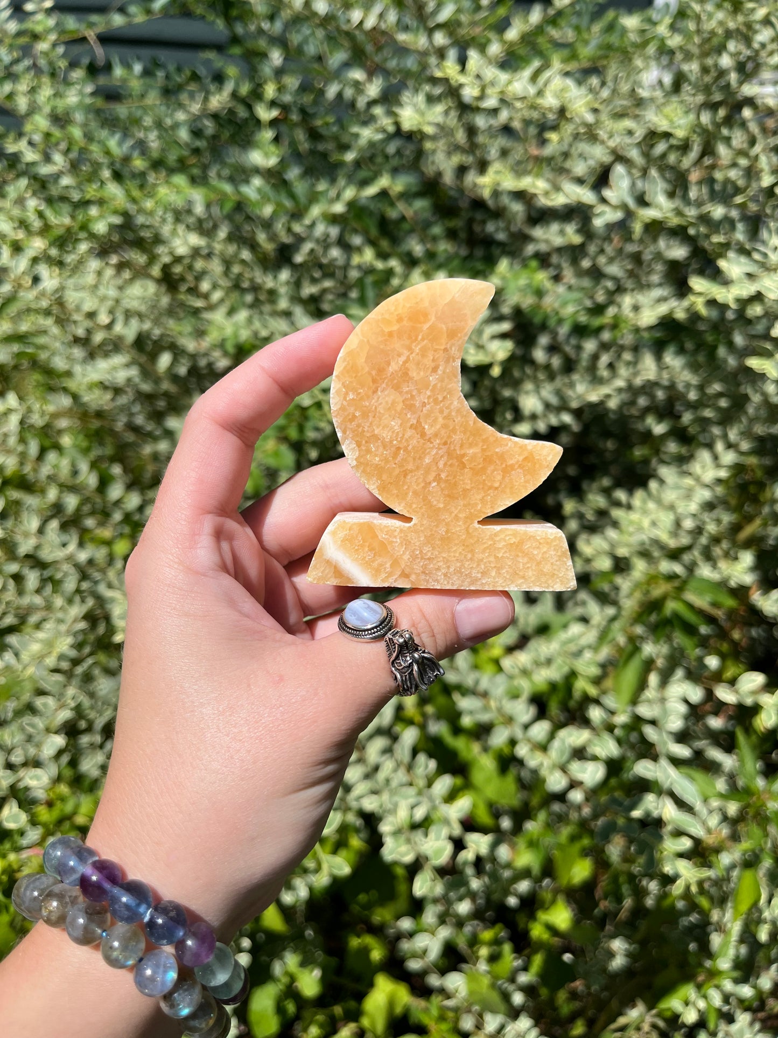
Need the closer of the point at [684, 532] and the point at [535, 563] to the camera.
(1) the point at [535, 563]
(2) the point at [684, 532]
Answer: 1
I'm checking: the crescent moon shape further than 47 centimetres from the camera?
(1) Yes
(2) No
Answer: 2
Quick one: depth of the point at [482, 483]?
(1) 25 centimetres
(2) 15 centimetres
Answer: 1
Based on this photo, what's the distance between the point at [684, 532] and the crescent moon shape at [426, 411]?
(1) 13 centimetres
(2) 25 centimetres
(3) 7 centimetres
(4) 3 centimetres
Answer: 1
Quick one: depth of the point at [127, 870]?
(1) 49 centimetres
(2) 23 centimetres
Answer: 2
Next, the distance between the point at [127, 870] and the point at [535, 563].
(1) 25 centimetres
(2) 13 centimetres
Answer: 2
